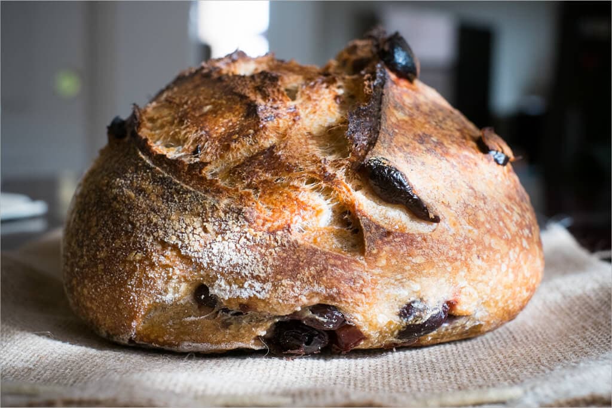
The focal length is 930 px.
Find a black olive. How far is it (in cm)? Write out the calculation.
Pixel: (396, 187)
Opposite edges: (366, 161), (438, 222)
Apparent size = sqrt((438 - 366)^2 + (222 - 161)^2) = 94 px
Physical size: about 3.4 cm
Depth = focal length * physical size / apparent size = 930 * 3.4 / 94 = 33.6 cm
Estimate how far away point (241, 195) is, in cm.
33.4
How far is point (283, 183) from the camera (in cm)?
33.9
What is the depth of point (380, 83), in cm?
37.5
